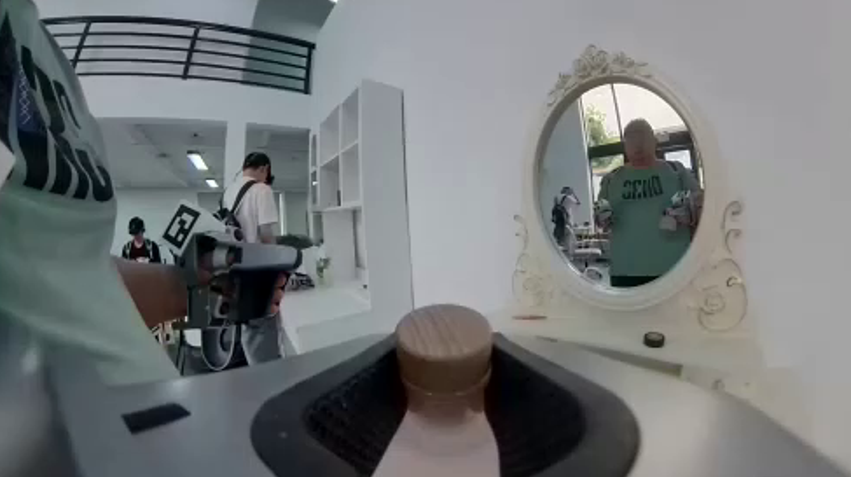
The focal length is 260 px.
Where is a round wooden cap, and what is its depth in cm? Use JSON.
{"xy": [444, 343], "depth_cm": 8.8}
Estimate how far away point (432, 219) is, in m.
1.24
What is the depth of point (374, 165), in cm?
129.0
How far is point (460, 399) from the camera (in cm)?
8.8
